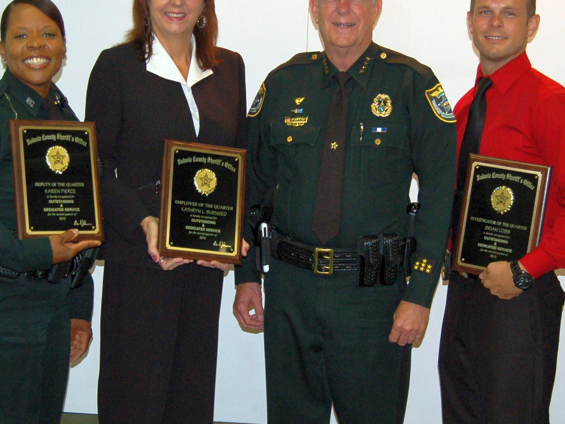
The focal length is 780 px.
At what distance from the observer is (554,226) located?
2425mm

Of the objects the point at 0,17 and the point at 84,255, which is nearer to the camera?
the point at 84,255

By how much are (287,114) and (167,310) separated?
730mm

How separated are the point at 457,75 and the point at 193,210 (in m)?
1.67

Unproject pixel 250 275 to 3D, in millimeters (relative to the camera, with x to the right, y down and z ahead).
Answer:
(-109, 214, 2614)

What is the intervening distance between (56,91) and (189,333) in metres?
0.88

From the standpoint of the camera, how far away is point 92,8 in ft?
11.5

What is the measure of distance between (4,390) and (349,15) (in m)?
1.52

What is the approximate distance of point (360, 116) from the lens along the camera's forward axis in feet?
8.11

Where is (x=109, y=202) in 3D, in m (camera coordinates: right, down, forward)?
(-0.54, -0.03, 2.42)

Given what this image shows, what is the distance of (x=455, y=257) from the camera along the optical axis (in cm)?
251

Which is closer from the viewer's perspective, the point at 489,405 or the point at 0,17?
the point at 489,405

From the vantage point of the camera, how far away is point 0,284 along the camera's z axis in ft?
7.44

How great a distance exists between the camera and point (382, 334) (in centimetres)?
244

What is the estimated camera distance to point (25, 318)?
7.47 ft

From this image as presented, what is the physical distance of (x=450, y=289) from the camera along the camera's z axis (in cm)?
263

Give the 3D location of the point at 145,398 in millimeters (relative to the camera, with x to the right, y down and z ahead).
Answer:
(-421, 571, 2384)

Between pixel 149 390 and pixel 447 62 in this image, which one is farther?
pixel 447 62

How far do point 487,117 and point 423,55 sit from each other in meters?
0.98

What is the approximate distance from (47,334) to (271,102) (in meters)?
1.03

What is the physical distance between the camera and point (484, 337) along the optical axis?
2.47 metres
